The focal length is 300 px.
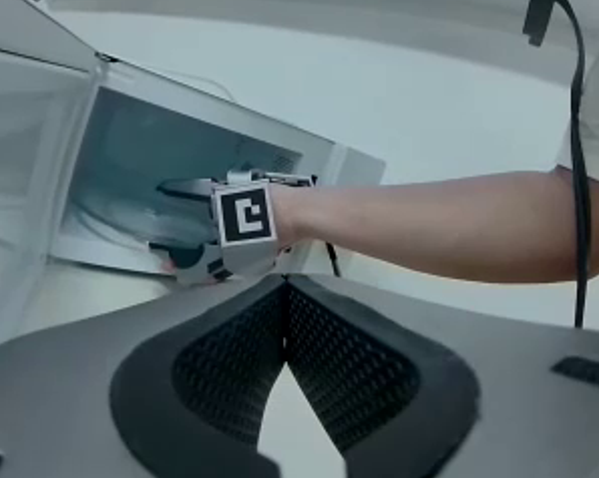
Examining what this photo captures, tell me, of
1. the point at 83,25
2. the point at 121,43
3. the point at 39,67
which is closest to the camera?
the point at 39,67

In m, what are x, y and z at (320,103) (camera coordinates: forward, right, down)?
(0.755, 0.061, -0.358)

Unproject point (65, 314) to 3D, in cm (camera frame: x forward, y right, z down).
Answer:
(28.1, -23.6, 9.5)

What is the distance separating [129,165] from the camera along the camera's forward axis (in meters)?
0.506

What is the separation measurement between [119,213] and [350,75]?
0.636m

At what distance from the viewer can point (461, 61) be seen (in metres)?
0.588

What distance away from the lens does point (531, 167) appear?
57.5cm

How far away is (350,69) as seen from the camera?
70.2 centimetres

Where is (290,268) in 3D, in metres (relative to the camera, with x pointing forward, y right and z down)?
(0.484, -0.014, 0.045)

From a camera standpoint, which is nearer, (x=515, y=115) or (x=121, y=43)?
(x=515, y=115)

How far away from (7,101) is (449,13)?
85.7cm

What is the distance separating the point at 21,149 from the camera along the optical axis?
160 millimetres

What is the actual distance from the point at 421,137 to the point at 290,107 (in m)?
0.369

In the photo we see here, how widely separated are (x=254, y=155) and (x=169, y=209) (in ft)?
0.602

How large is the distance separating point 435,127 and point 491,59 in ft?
0.712

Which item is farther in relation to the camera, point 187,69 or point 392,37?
point 187,69

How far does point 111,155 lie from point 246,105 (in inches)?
19.38

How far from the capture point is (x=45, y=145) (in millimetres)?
199

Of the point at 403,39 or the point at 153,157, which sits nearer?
the point at 153,157

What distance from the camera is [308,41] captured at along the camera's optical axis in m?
0.737

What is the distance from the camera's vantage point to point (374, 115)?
70.0 centimetres

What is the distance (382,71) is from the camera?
0.670 metres

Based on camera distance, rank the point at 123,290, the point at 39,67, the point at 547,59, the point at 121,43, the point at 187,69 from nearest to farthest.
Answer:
the point at 39,67
the point at 123,290
the point at 547,59
the point at 187,69
the point at 121,43
